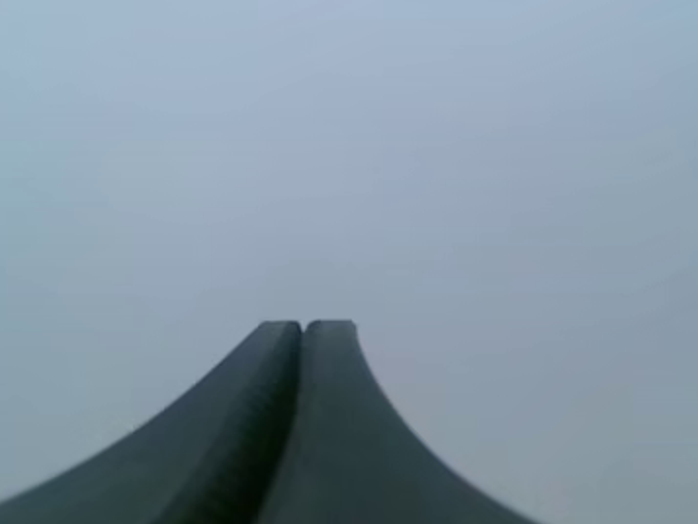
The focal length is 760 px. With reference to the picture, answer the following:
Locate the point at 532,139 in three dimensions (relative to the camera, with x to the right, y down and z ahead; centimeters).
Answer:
(7.5, -5.0, 30.6)

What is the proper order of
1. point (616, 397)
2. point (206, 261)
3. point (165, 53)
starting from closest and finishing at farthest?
point (165, 53) → point (206, 261) → point (616, 397)

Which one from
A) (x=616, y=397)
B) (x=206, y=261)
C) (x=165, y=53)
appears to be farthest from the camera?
(x=616, y=397)

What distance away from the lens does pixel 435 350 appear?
0.339 m

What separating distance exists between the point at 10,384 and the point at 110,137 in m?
0.115

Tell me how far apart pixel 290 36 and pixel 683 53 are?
159 millimetres

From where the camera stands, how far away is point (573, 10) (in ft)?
0.940

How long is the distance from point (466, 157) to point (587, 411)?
0.140 metres

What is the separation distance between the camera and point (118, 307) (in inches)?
12.65

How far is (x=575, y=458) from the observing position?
0.369 meters

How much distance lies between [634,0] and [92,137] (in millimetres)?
218

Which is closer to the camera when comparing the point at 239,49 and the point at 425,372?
the point at 239,49

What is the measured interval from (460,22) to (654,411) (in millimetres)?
208

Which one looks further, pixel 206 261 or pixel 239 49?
pixel 206 261

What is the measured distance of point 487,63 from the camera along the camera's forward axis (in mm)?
292

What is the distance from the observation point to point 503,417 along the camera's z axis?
35.6 centimetres

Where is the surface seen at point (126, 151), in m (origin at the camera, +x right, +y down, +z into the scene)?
(-0.086, -0.043, 0.297)

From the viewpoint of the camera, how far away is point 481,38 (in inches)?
11.35

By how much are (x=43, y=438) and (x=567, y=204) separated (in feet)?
0.804

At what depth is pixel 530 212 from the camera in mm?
318

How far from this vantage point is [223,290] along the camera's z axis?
321mm

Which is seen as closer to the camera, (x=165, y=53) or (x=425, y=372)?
(x=165, y=53)

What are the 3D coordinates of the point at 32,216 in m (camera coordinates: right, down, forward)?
(-0.124, -0.018, 0.304)
